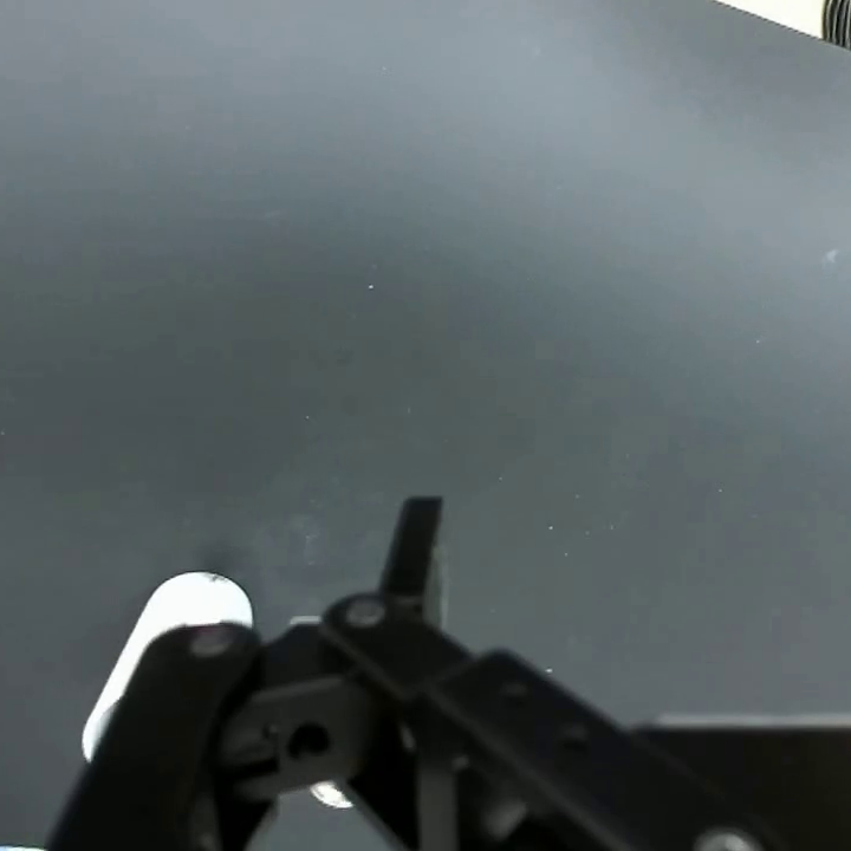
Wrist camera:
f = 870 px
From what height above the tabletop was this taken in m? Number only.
0.542

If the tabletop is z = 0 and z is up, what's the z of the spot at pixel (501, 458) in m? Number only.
0.000

